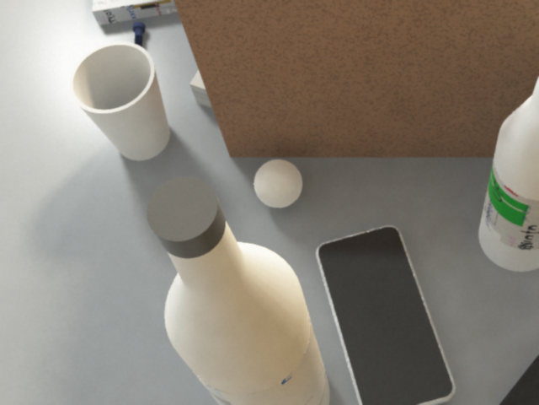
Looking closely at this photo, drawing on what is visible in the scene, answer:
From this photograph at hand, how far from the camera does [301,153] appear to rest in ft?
2.205

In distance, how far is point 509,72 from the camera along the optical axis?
21.73 inches

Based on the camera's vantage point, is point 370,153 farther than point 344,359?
Yes

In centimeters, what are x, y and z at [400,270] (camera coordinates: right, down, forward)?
(10.2, 5.3, 60.8)

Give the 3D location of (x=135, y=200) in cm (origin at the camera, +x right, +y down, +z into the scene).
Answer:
(-11.7, -0.2, 68.2)

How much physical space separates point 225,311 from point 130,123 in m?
0.303

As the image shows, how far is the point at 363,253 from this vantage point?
2.030 feet

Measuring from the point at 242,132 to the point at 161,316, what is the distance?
16.5 centimetres

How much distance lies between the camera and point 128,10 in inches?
30.29

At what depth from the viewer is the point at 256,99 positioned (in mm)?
608

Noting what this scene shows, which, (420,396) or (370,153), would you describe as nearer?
(420,396)

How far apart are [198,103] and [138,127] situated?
89 mm

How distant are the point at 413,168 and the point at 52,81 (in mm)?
358

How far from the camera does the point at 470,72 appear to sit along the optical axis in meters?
0.556

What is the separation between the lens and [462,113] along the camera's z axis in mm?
600

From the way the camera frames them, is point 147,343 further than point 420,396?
Yes

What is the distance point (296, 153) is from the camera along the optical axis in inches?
26.48
